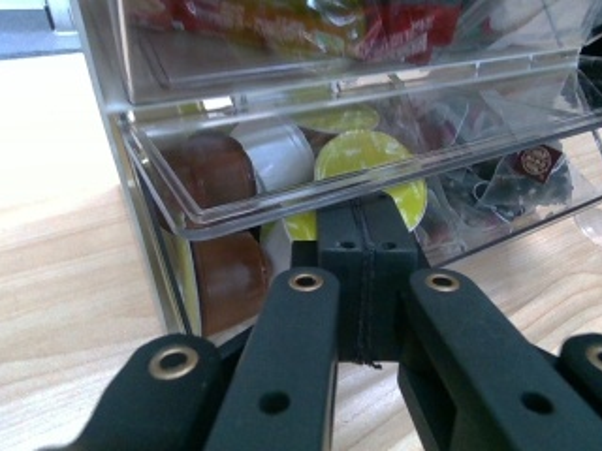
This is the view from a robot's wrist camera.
- Depth check: which is nearer the camera, point [51, 47] or point [253, 76]?
- point [253, 76]
- Depth check: which is nearer the camera, point [132, 327] or point [47, 213]?
- point [132, 327]
- Depth check: which is nearer the camera, point [458, 220] or point [222, 117]?
- point [222, 117]
- How far off is point [520, 271] from whoever took this picture? Give it in centimeters. Roughly is fine.
- 28 centimetres
- Q: distance between point [47, 213] and point [132, 327]? Give it in centimeters. Roughly is fine.
- 10 centimetres
